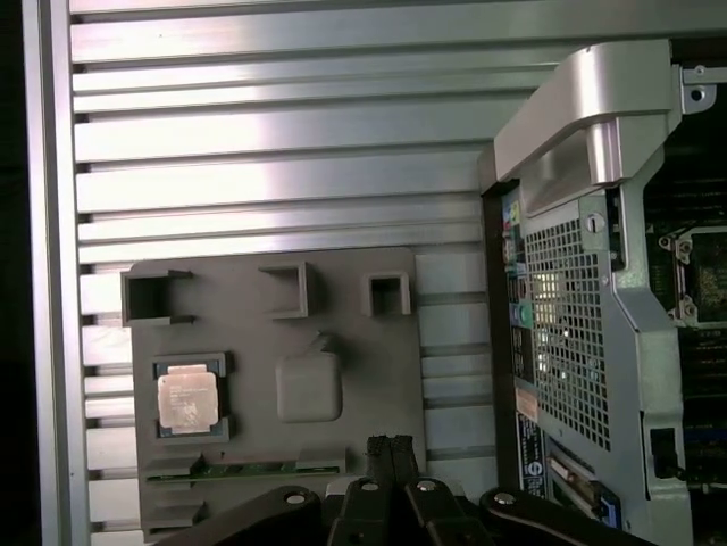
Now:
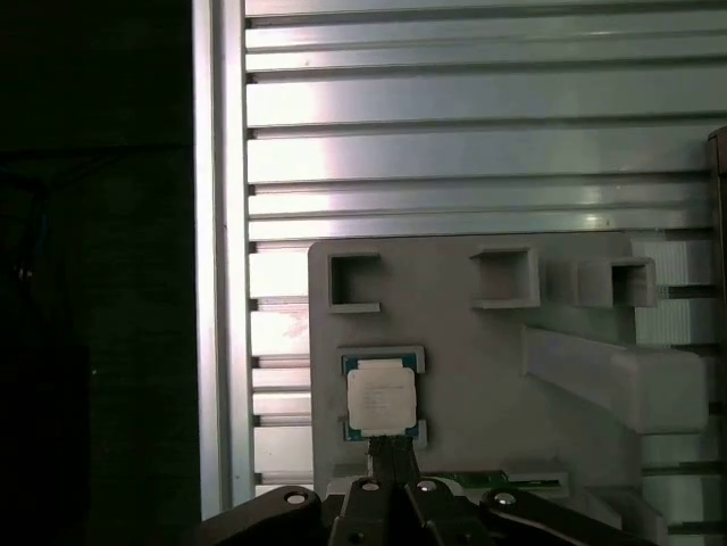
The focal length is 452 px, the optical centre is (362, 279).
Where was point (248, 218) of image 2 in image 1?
[78, 244]
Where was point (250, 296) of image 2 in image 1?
[82, 312]
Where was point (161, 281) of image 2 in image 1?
hidden
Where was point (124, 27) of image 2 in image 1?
hidden
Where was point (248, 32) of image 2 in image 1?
[75, 76]
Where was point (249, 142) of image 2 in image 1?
[78, 176]
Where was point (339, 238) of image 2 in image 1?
[157, 259]
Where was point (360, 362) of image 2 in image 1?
[170, 368]
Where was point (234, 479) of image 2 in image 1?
[70, 476]
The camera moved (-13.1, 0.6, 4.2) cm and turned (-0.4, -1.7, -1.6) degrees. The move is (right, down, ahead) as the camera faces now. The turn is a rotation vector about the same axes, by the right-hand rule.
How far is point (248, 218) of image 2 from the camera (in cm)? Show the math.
Match in image 1: (78, 244)
Lens distortion: small
With the camera's turn undone = (78, 244) rotated by (0.4, 1.7, 1.6) degrees = (97, 234)
Shift in x = 97 - 248 = -151 px
Pixels from centre = 97 - 362 = -265 px
Depth = (focal length · move right - pixels from centre · move ahead) / shift = (452 · (-13.1) - (-265) · 4.2) / (-151) = (-5921.2 - (-1113)) / (-151) = -4808.2 / (-151) = 31.8 cm
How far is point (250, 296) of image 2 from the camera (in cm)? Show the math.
Match in image 1: (82, 312)
Lens distortion: small
With the camera's turn undone = (82, 312) rotated by (0.4, 1.7, 1.6) degrees = (100, 301)
Shift in x = 100 - 250 = -150 px
Pixels from centre = 100 - 362 = -262 px
Depth = (focal length · move right - pixels from centre · move ahead) / shift = (452 · (-13.1) - (-262) · 4.2) / (-150) = (-5921.2 - (-1100.4)) / (-150) = -4820.8 / (-150) = 32.1 cm
